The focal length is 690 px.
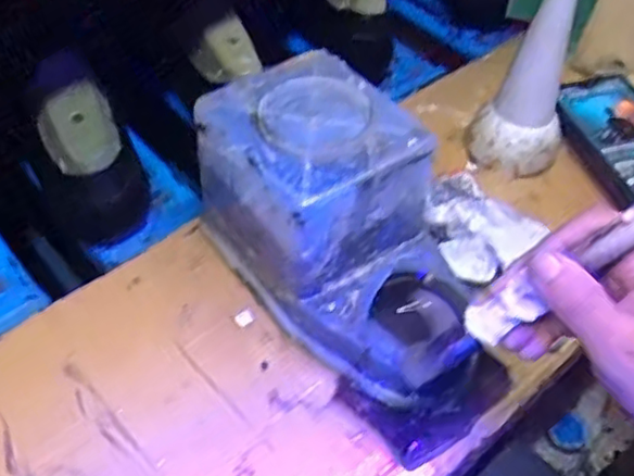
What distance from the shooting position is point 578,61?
637 mm

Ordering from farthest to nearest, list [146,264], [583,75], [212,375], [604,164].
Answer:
1. [583,75]
2. [604,164]
3. [146,264]
4. [212,375]

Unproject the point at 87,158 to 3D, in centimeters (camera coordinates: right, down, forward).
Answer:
(-15.2, -5.3, 45.4)

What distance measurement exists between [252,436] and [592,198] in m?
0.306

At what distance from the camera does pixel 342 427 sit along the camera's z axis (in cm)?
39.2

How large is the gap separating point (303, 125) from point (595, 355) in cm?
19.0

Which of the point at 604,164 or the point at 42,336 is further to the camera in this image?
the point at 604,164

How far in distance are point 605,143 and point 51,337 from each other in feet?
1.385

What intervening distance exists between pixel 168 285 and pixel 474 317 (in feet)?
0.702

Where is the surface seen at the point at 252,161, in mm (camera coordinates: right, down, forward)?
(-35, -41, 371)

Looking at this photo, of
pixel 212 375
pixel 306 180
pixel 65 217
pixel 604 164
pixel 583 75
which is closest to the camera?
pixel 306 180

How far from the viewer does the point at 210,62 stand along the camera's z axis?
53.8cm

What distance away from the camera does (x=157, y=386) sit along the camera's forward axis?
0.404 metres

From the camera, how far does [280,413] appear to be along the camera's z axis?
39.7 centimetres

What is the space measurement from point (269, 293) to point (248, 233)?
0.133 feet

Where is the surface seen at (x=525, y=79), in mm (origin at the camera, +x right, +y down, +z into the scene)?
(149, -113, 499)

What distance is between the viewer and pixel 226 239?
0.456 m

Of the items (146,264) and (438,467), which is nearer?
(438,467)

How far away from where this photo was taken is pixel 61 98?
470mm

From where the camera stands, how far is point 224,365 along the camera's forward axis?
0.415 m

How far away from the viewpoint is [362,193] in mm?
369

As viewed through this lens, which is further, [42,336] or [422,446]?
[42,336]

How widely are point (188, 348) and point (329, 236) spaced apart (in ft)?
0.389
